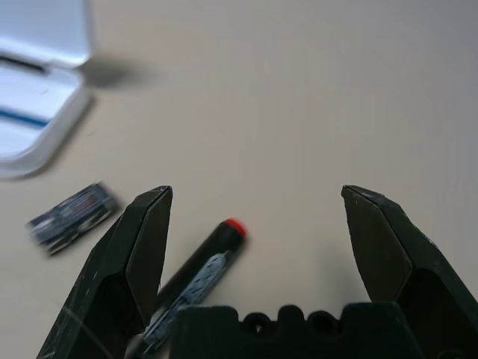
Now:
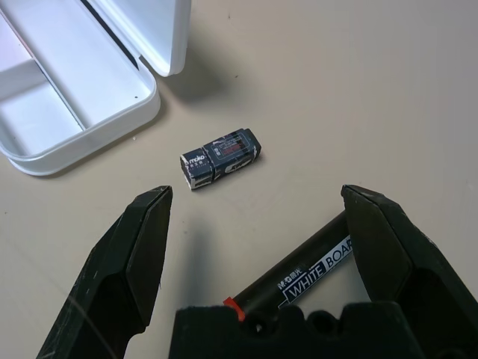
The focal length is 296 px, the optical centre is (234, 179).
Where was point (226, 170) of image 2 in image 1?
[82, 228]
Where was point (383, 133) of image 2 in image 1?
[234, 161]
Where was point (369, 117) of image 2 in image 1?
[220, 150]
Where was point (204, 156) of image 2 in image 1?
[53, 218]
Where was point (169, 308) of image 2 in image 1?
out of view
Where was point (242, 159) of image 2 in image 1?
[98, 212]
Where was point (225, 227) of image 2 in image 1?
hidden
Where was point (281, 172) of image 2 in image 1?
hidden
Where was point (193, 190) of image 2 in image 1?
[47, 256]
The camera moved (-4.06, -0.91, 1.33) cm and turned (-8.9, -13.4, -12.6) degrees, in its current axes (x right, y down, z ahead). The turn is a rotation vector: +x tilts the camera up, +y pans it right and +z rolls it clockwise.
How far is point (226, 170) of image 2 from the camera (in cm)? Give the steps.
Match in image 1: (82, 228)
Lens distortion: small
Corrected for the turn = (82, 228) rotated by (8.9, 13.4, 12.6) degrees = (160, 156)
Shift in x = 160 - 226 = -66 px
Pixels from centre = 160 - 234 = -74 px
Depth = (focal length · move right - pixels from centre · move ahead) / shift = (296 · (-4.06) - (-74) · 1.33) / (-66) = (-1201.76 - (-98.42)) / (-66) = -1103.34 / (-66) = 16.7 cm
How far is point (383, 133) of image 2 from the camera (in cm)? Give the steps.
Match in image 1: (234, 161)
Lens distortion: small
Corrected for the turn = (234, 161) rotated by (8.9, 13.4, 12.6) degrees = (314, 121)
Shift in x = 314 - 383 = -69 px
Pixels from centre = 314 - 234 = 80 px
Depth = (focal length · move right - pixels from centre · move ahead) / shift = (296 · (-4.06) - 80 · 1.33) / (-69) = (-1201.76 - 106.4) / (-69) = -1308.16 / (-69) = 19.0 cm
